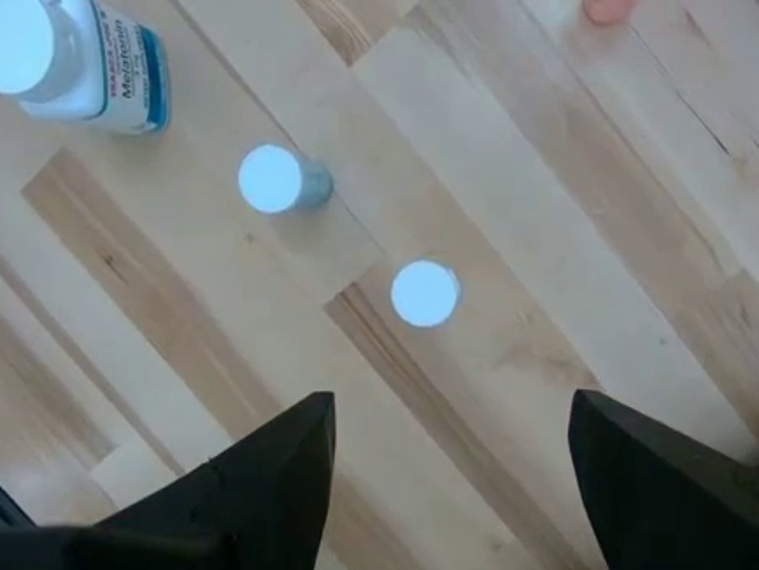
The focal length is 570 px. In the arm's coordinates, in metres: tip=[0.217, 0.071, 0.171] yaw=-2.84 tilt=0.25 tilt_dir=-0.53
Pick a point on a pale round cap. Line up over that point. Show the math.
Pale round cap: at (425, 286)
Spot straight below the gripper: (488, 296)
Error right in the picture ≈ -0.024 m
Error up in the picture ≈ 0.011 m
Picture right, in the arm's axes = (cos(yaw), sin(yaw)) = (cos(-2.84), sin(-2.84)) = (-0.955, -0.297)
Picture up, in the arm's axes = (-sin(yaw), cos(yaw)) = (0.297, -0.955)
Move = error right × picture right + error up × picture up = -0.024 × (-0.955, -0.297) + 0.011 × (0.297, -0.955) = (0.026, -0.003) m
Target = tip + move = (0.217, 0.071) + (0.026, -0.003) = (0.243, 0.068) m
Distance to move = √(0.026² + (-0.003)²) = 0.026 m
Lined up before moving (within 0.02 m)? 0.026 ≥ 0.02, so no
